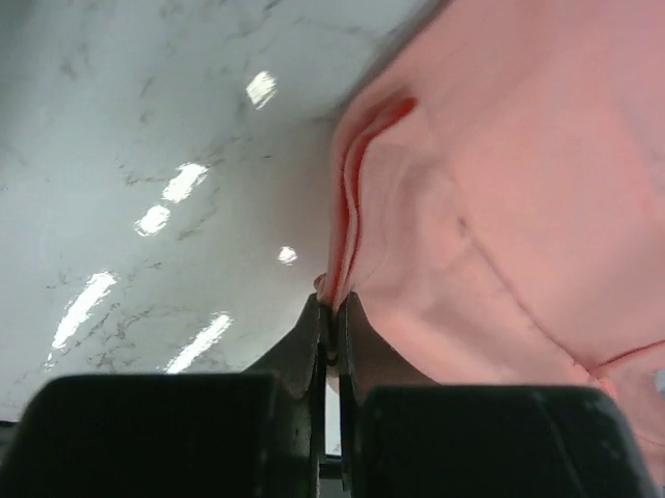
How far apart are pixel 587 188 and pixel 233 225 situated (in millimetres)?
192

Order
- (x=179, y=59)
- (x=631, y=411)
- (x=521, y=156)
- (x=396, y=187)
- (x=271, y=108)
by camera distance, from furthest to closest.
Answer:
(x=631, y=411)
(x=521, y=156)
(x=396, y=187)
(x=271, y=108)
(x=179, y=59)

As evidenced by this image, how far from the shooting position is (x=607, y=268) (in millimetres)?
269

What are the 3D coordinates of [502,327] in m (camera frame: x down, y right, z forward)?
(0.048, 0.103, 0.255)

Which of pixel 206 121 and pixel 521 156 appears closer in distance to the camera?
pixel 206 121

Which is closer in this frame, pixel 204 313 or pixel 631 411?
pixel 204 313

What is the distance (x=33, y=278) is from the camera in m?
0.158

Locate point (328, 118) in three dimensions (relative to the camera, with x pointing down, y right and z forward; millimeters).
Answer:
(-52, -4, 159)

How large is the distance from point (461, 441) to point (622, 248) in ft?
0.960

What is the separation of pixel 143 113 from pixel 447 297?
16.9cm

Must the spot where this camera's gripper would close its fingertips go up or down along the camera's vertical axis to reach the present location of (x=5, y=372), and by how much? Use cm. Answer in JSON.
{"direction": "down", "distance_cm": 3.7}

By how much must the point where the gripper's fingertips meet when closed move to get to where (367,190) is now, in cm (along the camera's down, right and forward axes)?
(-4.3, 1.3, 1.6)

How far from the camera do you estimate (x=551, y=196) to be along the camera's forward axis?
22.1 cm

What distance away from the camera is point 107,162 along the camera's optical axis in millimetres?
140

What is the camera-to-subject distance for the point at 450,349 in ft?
0.792

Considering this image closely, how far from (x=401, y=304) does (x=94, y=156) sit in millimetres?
151

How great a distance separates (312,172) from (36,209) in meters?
0.102

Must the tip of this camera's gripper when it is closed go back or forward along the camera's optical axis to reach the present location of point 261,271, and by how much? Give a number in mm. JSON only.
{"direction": "forward", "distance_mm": 48}

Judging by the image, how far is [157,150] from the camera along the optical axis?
0.144 metres

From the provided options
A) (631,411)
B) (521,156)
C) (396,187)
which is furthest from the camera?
(631,411)

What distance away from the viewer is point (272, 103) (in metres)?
0.148

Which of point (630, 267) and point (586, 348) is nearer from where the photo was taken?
point (630, 267)

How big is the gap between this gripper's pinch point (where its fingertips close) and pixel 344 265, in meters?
0.014

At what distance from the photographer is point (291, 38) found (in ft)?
0.447

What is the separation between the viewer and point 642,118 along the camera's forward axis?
0.208m

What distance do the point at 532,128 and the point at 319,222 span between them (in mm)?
110

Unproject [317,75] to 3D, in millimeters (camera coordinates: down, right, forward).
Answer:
(-64, -8, 147)
